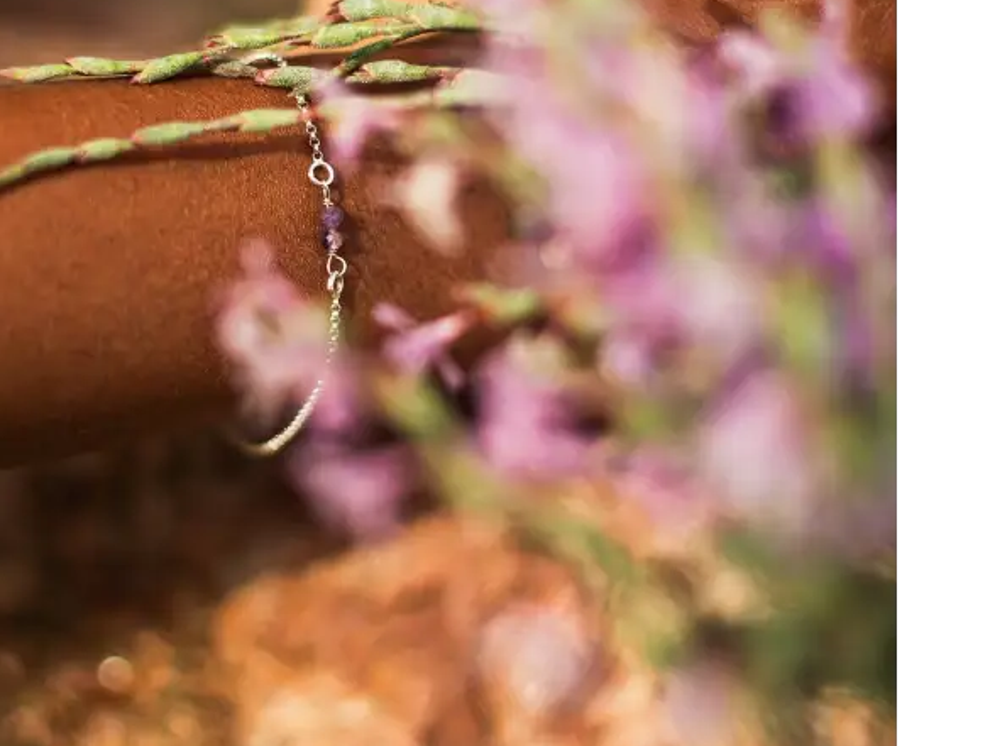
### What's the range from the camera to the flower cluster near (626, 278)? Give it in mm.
It's about 250 millimeters away.

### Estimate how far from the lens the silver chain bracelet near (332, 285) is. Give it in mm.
About 309 millimeters.

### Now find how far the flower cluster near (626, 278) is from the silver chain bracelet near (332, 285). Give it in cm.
About 7.0 centimeters, straight-line.

